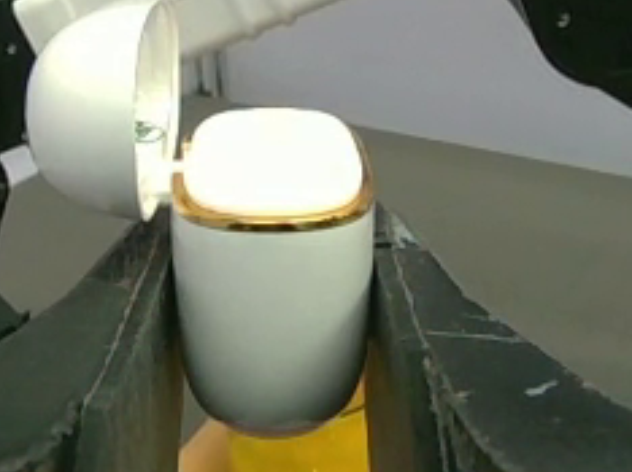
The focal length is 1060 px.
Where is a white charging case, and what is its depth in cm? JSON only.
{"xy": [268, 260], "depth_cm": 11.7}
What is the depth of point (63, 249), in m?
0.81
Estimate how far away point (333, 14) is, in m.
1.04
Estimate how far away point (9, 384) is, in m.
0.09
